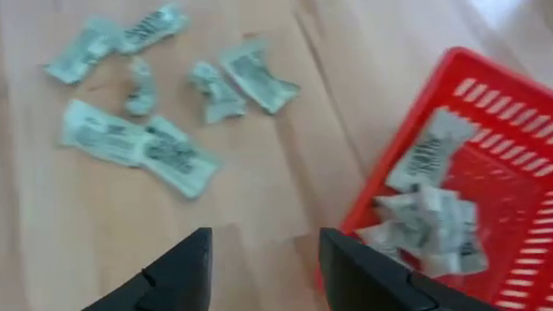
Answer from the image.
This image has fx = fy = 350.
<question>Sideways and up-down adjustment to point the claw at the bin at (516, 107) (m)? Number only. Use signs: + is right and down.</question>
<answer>+0.142, -0.030</answer>
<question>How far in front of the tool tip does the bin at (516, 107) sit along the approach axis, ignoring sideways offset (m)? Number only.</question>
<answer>0.100</answer>
